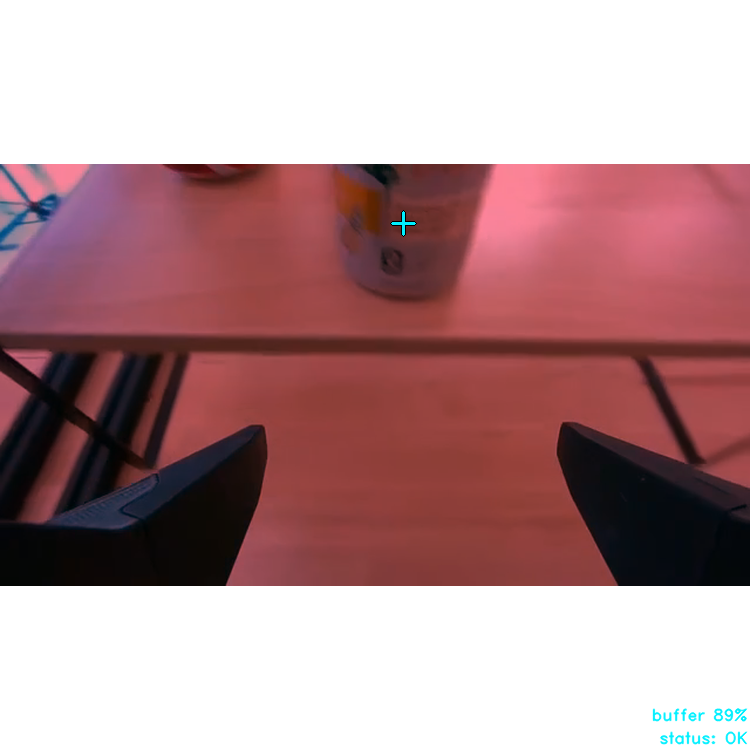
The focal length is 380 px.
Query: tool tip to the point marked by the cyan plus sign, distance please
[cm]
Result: 7.2 centimeters
